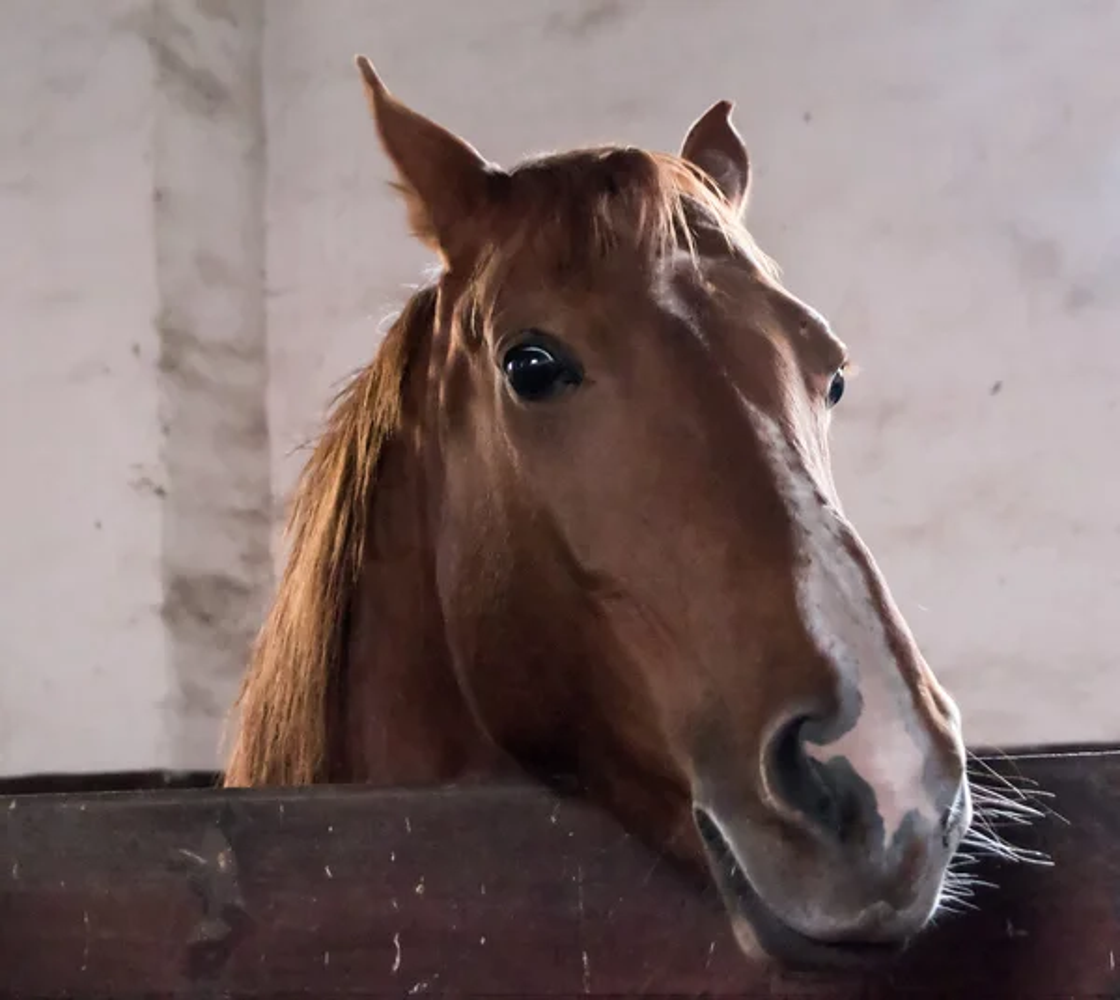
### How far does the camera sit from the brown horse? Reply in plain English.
Depth: 95 cm.

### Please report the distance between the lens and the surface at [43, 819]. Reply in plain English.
Maybe 85 cm.

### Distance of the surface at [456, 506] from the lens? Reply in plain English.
About 108 cm from the camera.

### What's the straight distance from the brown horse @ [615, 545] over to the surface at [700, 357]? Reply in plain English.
Roughly 13 cm.

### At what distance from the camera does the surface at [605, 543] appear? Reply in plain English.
Approximately 96 cm.

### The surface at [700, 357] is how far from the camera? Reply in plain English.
I'd estimate 96 cm.

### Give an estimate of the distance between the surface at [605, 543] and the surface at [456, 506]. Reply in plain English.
About 17 cm, straight-line.

